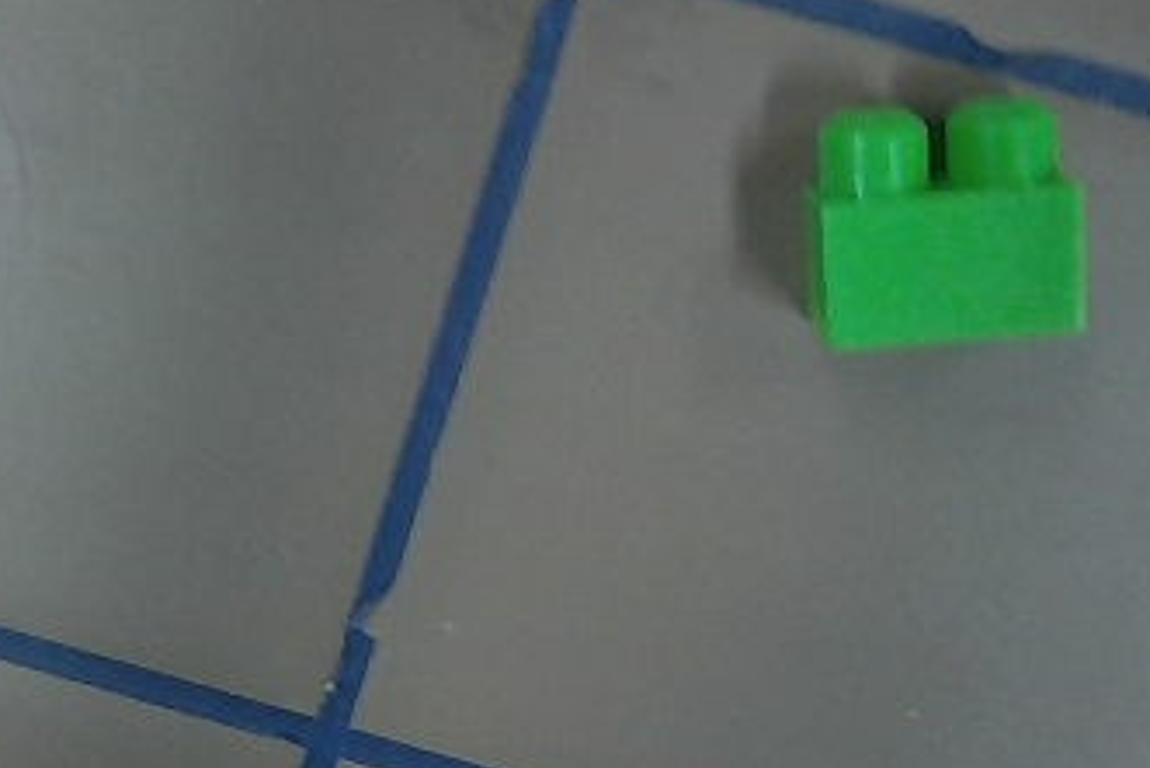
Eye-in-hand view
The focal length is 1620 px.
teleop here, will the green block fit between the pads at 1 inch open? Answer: no
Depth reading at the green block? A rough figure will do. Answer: 16 inches
